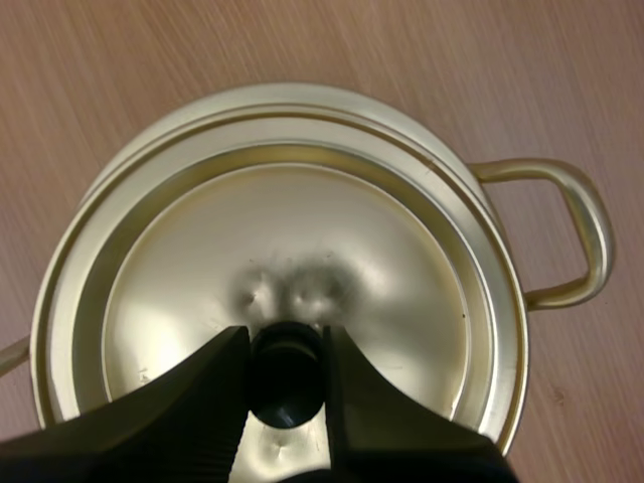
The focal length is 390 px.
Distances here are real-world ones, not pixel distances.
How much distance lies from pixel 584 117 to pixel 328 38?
0.142m

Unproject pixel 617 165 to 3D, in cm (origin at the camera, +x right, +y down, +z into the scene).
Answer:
(15.7, -4.1, 21.0)

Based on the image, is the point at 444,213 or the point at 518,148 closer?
the point at 444,213

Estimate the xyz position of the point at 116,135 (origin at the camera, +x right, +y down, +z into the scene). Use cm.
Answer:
(-10.8, -5.4, 19.8)

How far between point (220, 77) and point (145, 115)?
43 mm

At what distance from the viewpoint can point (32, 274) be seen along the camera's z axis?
201 millimetres

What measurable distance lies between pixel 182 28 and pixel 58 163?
0.093m

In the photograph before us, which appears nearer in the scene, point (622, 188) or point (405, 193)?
point (405, 193)

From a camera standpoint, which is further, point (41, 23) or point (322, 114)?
point (41, 23)

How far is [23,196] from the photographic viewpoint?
7.79 inches

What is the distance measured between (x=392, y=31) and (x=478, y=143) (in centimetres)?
7.3

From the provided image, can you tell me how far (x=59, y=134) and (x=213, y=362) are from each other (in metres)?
0.171

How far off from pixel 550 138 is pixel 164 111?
20.3cm

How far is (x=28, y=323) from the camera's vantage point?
20.2cm

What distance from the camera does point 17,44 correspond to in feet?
0.633

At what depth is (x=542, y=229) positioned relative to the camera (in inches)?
8.31

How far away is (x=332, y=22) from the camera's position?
7.81 inches

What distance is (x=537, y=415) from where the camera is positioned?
21.8cm

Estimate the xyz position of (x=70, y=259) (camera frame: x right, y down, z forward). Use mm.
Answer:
(-91, 7, 137)

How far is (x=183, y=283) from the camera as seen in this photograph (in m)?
0.144

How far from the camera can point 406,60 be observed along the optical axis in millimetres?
201
